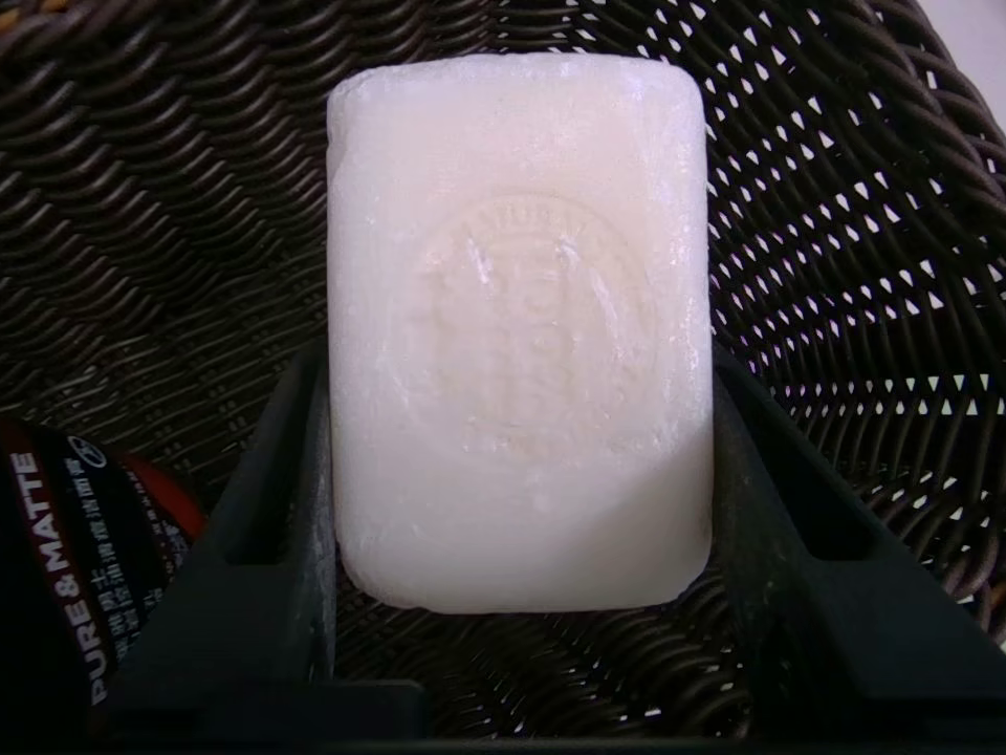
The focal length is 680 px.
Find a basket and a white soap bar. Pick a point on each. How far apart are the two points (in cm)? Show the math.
Basket: pixel (57, 150), depth ≈ 14.6 cm
White soap bar: pixel (523, 316), depth ≈ 10.4 cm
Difference across the image ≈ 10.5 cm
Depth difference = 14.6 − 10.4 = 4.2 cm
Distance = √(difference across the image² + depth difference²) = √(10.5² + 4.2²) = 11.3 cm
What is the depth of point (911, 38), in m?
0.141
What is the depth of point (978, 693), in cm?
6.5
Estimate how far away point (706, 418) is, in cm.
10.7
